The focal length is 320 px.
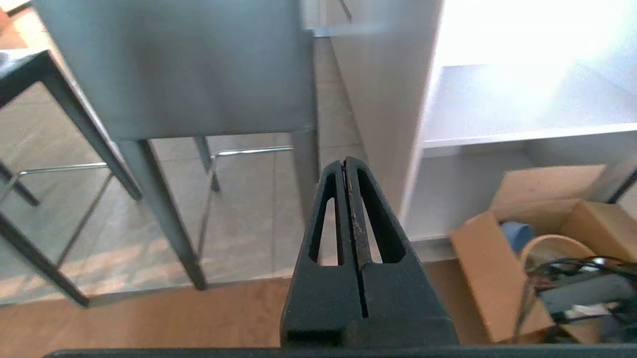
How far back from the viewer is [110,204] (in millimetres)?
1170

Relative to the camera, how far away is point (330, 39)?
2.14 m

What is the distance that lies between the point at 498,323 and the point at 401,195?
0.34 m

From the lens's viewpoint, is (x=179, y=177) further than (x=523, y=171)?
Yes

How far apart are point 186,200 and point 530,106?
109.9cm

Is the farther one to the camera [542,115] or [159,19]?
[542,115]

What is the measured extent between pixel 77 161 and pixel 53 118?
1.542ft

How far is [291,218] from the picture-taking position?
3.596 feet

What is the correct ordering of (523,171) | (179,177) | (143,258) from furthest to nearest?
(179,177) → (143,258) → (523,171)

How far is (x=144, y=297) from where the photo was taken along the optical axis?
2.986 feet

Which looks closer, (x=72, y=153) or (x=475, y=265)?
(x=475, y=265)

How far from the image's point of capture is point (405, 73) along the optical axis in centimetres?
65.7

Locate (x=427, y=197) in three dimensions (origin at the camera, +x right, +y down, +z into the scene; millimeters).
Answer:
(328, 52, 980)

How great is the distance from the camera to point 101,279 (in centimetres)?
95.6

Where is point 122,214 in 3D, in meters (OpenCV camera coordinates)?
(-0.709, 0.121, 1.137)

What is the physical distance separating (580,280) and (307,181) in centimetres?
63.0

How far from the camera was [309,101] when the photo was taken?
542 mm

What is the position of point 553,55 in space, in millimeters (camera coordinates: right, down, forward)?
(648, -345, 876)

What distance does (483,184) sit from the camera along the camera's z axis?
100.5 cm

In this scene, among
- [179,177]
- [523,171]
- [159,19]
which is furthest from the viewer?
[179,177]

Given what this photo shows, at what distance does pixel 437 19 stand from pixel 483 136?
0.28 meters

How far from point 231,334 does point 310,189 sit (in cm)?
46.2

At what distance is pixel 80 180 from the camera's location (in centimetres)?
127.2
